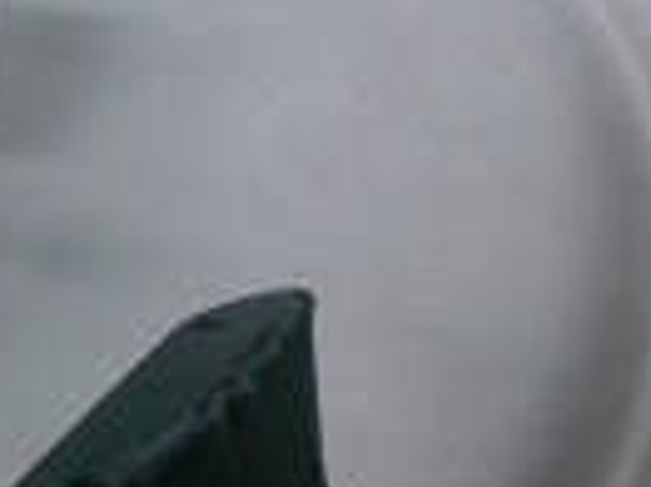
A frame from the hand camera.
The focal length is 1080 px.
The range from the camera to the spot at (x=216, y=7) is 7 in.
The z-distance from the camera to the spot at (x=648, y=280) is 6 in.
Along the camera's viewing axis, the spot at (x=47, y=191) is 7 in out.
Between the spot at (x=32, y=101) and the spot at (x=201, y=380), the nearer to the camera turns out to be the spot at (x=201, y=380).
